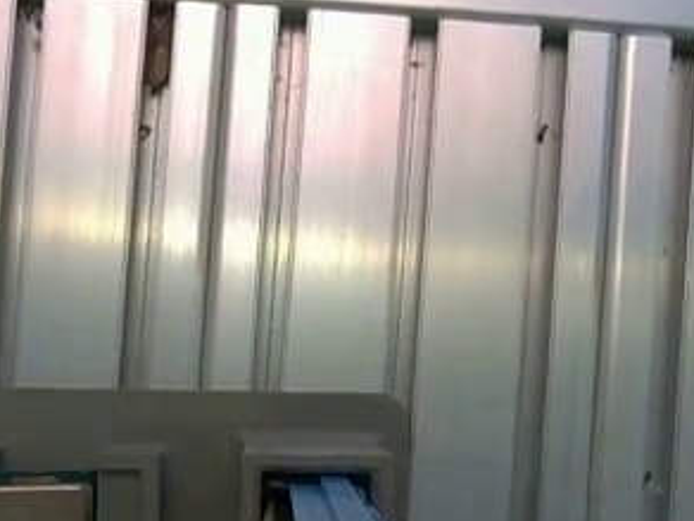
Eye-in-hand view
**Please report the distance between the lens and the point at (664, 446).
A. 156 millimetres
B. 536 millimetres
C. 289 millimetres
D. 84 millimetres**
C

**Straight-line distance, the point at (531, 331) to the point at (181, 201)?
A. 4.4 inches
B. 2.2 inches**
A

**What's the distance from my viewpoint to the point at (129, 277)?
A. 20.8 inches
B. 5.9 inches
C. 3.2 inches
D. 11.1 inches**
D

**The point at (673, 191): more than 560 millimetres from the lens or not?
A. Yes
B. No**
B

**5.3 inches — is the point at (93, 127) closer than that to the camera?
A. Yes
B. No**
B

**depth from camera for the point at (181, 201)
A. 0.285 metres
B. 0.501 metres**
A

